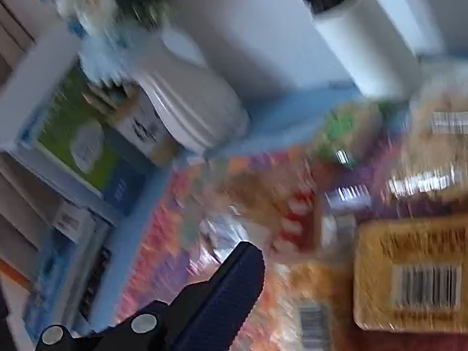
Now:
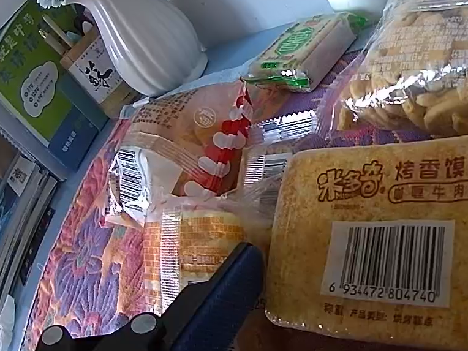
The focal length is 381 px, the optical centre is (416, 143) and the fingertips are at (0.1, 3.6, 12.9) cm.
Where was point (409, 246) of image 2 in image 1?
[438, 279]
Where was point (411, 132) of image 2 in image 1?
[433, 206]
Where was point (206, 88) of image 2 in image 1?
[270, 162]
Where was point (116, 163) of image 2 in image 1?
[209, 227]
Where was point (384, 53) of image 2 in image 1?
[412, 157]
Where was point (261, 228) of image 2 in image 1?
[345, 271]
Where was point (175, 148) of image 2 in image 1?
[262, 216]
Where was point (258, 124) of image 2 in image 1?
[322, 193]
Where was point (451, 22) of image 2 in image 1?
[454, 141]
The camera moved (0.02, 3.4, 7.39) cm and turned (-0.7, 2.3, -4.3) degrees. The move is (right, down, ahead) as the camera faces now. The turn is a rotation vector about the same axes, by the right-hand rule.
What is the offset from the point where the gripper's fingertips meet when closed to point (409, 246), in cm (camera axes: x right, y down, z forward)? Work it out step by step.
In image 1: (438, 279)
Lens distortion: too large to triangulate
Estimated depth ≈ 8.8 cm
Right of the camera = (x - centre x) · depth / focal length = (409 - 416) · 8.8 / 381 = -0.2 cm
Down from the camera = (y - centre y) · depth / focal length = (246 - 143) · 8.8 / 381 = 2.4 cm
Offset = (right, down, depth) - fingertips = (-0.2, 2.4, 8.8) - (0.1, 3.6, 12.9) = (-0.3, -1.2, -4.1) cm
Would closing now pinch that exact spot? no
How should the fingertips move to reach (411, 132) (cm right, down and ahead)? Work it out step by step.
In image 1: (433, 206)
Lens distortion: small
With the camera's turn undone = (433, 206) rotated by (0.7, -2.3, 4.3) degrees = (413, 202)
Disparity in y = 202 - 132 = 70 px
Pixels from centre = 202 - 143 = 59 px
Depth = (focal length · move down - pixels from centre · move ahead) / disparity = (381 · 3.4 - 59 · 7.39) / 70 = (1295.4 - 436.01) / 70 = 859.39 / 70 = 12.3 cm
Right of the camera = (x - centre x) · depth / focal length = (411 - 416) · 12.3 / 381 = -0.2 cm
Down from the camera = (y - centre y) · depth / focal length = (132 - 143) · 12.3 / 381 = -0.4 cm
Offset = (right, down, depth) - fingertips = (-0.2, -0.4, 12.3) - (0.1, 3.6, 12.9) = (-0.3, -4.0, -0.6) cm
Would closing now pinch that exact spot? no
